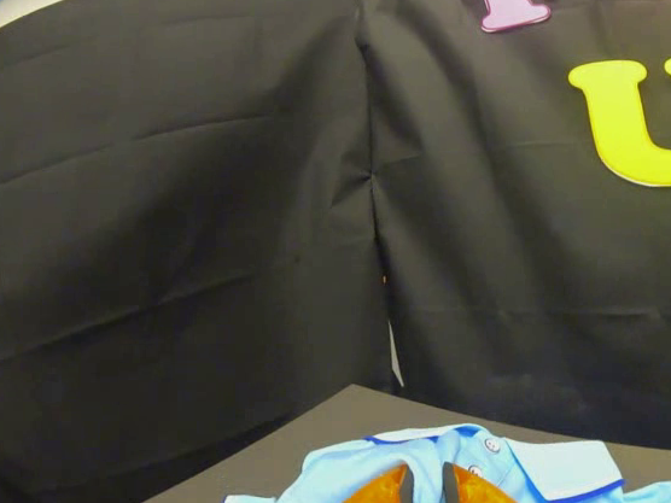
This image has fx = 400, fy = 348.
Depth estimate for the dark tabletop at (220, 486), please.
26.3 cm
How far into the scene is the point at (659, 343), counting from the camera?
52.9 cm
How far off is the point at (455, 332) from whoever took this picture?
82.4 cm
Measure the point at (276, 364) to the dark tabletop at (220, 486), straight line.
50.4 cm
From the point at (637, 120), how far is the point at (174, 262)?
90.1 cm
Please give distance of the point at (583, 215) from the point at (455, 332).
40.2 cm
